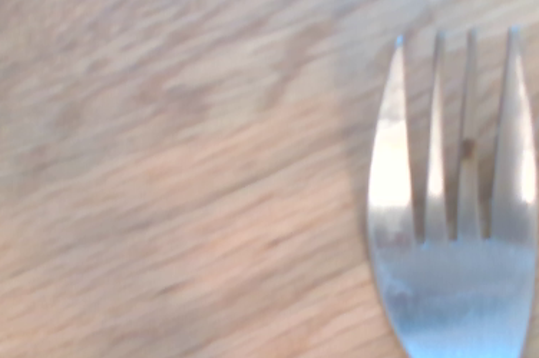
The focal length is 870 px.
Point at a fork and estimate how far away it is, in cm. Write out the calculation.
Pixel: (455, 295)
Endpoints: (371, 258), (535, 258)
Size in the image = 535 - 371 = 164 px
Physical size ≈ 2.5 cm
Distance = focal length × physical size / size in the image = 870 × 2.5 / 164 = 13.3 cm
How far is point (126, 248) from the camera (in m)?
0.14
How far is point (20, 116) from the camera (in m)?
0.14
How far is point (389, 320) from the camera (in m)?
0.14
